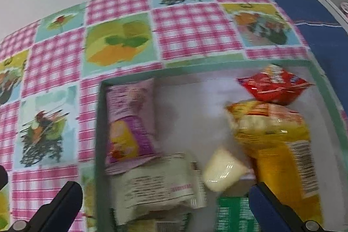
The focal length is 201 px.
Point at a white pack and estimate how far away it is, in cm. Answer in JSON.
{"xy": [160, 188], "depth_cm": 17.7}
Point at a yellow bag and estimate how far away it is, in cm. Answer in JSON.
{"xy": [281, 146], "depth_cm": 15.4}
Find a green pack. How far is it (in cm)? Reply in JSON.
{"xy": [235, 230], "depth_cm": 15.2}
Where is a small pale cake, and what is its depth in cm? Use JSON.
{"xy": [222, 171], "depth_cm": 17.3}
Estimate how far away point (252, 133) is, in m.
0.17
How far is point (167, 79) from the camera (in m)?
0.24
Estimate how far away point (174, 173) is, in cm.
18.5
